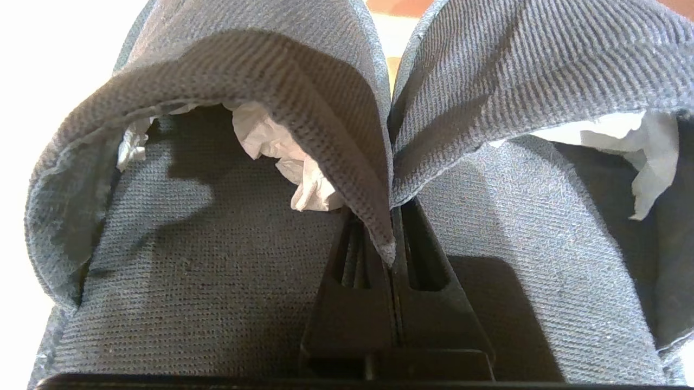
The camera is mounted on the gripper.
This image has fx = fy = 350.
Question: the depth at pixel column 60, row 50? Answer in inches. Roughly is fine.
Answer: About 16 inches.

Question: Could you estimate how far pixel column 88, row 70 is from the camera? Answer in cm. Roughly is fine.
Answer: Its depth is about 41 centimetres.

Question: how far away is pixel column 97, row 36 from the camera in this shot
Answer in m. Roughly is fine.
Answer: It's about 0.39 metres away.

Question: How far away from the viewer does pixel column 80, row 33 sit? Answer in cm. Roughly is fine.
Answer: I'd estimate 39 centimetres.

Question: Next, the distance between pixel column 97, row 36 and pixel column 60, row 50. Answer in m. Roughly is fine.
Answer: approx 0.05 metres

